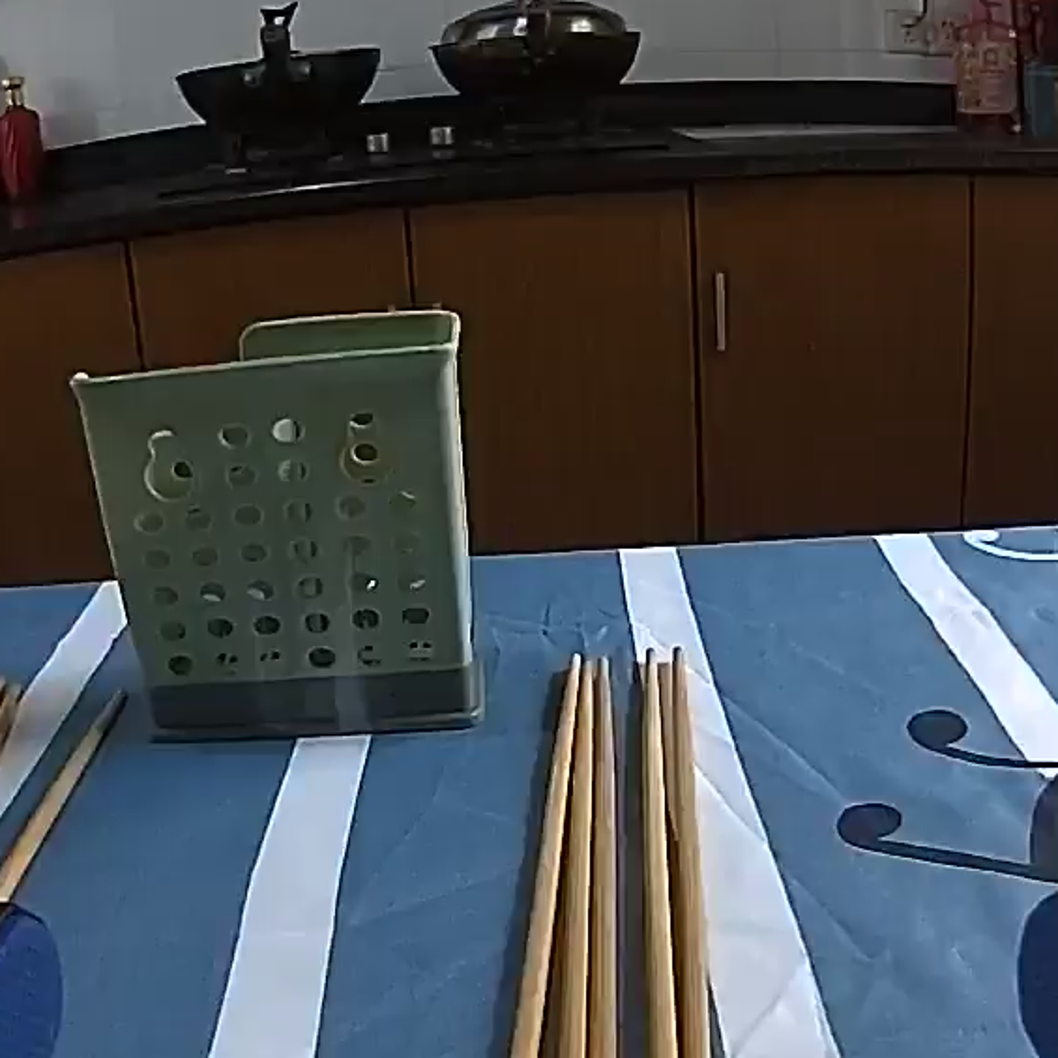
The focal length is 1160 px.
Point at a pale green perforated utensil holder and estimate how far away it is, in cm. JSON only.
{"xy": [279, 495], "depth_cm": 39.0}
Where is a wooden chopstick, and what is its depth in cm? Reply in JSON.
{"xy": [549, 832], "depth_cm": 35.5}
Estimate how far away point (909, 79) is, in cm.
198.4
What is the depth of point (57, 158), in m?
1.885
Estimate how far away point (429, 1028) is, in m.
0.286
